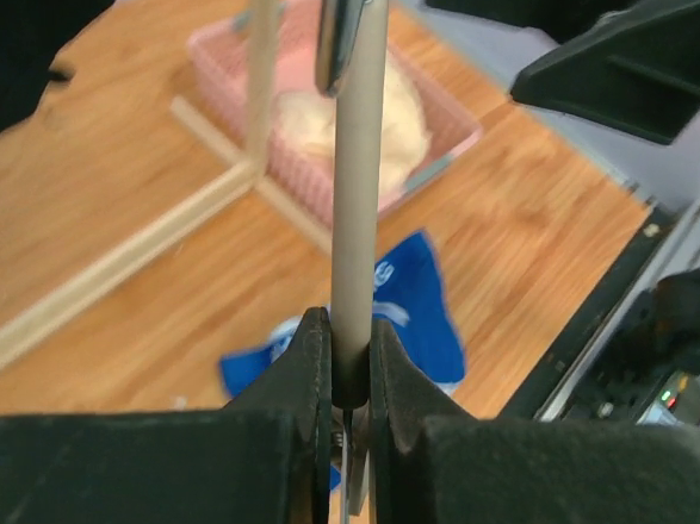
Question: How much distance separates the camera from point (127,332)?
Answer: About 0.489 metres.

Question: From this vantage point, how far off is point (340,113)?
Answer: About 0.109 metres.

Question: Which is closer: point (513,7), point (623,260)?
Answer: Point (513,7).

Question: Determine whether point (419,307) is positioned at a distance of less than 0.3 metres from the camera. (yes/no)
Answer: No.

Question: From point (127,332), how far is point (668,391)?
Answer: About 0.576 metres.

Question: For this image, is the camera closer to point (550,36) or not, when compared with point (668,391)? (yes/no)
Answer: Yes.

